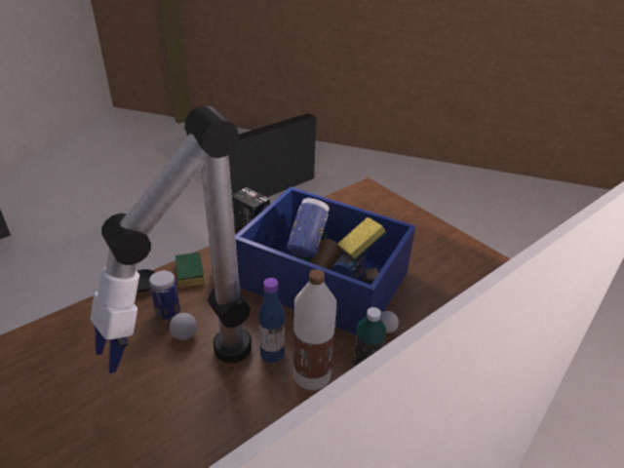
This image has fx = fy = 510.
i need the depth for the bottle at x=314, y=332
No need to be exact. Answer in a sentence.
It's about 1.1m away.
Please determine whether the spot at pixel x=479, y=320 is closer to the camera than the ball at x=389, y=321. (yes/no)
Yes.
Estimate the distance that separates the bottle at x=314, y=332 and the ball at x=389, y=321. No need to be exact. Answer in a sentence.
I'd say 0.3m.
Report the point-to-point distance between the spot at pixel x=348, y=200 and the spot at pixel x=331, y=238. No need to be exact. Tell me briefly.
Best guess: 0.3m.
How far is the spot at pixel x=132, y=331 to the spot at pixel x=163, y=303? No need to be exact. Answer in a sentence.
It comes to 0.3m.
